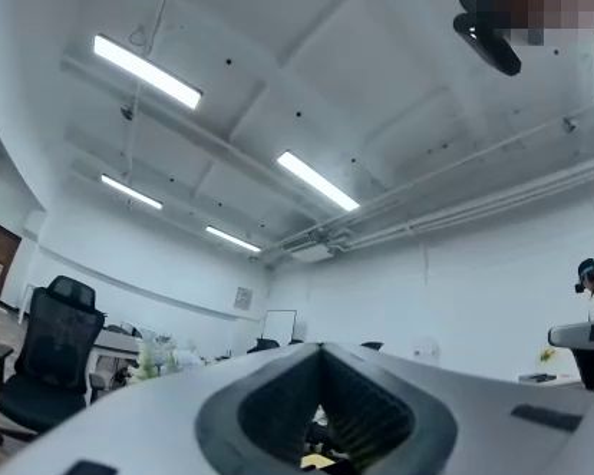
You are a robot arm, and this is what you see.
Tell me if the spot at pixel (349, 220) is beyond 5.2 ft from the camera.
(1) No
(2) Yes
2
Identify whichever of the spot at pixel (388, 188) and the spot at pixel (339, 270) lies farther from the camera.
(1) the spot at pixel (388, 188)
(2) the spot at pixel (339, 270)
2
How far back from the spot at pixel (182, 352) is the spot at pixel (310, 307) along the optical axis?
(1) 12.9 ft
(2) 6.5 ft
1
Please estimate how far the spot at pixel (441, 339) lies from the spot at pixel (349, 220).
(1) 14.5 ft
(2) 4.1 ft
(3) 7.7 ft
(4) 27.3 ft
3
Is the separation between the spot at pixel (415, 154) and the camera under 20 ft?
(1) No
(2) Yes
2
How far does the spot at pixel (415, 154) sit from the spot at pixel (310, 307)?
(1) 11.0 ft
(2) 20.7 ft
1
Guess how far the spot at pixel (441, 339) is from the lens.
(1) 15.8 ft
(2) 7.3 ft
2
